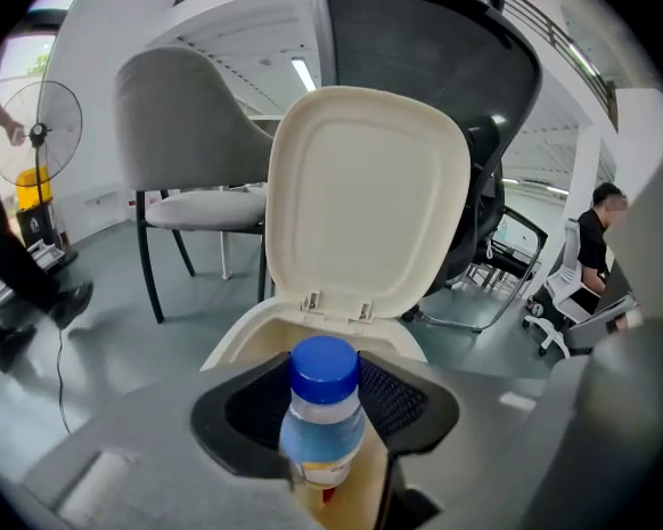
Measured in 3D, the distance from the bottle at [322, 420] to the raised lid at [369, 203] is 177 mm.
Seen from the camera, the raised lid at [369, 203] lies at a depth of 163 mm.
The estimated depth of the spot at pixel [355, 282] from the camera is 203 mm.
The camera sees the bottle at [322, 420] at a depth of 78 mm.
